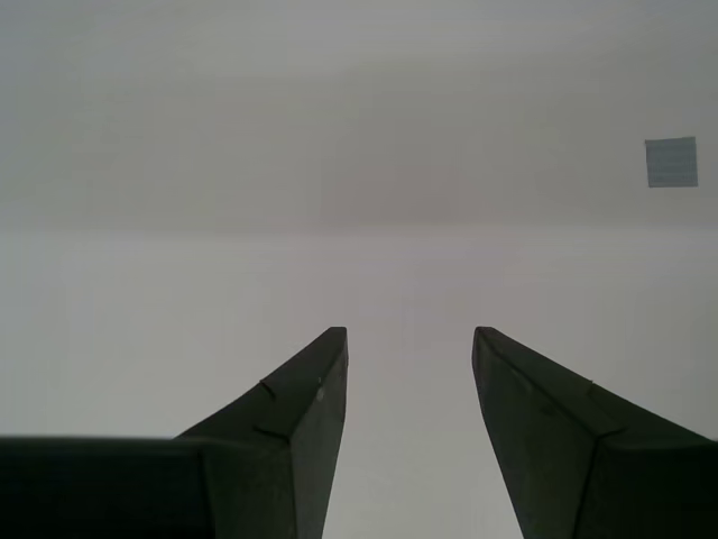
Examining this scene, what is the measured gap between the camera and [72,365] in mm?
222

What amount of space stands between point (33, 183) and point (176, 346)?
119mm

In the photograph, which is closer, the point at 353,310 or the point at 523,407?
the point at 523,407

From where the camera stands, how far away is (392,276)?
0.219m

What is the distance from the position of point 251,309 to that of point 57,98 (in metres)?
0.159

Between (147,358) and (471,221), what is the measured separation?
17.7cm

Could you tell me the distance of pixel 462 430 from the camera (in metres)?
0.209

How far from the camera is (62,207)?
23.1 centimetres

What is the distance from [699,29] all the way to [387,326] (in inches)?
8.38

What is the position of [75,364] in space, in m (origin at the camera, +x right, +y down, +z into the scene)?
(-0.150, 0.046, 0.222)

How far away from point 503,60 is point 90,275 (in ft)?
0.790

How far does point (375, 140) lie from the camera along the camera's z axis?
0.740 ft

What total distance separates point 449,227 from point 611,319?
8.9 centimetres

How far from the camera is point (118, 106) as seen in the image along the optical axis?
234mm

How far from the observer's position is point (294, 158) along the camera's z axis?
22.7cm

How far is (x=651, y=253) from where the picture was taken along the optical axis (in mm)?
210

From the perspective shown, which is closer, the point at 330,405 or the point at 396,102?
the point at 330,405

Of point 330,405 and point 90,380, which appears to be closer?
point 330,405

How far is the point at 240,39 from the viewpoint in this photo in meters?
0.233

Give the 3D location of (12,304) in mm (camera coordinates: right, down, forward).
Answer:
(-185, 16, 226)

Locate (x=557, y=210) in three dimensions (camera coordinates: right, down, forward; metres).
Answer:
(0.093, -0.031, 0.215)
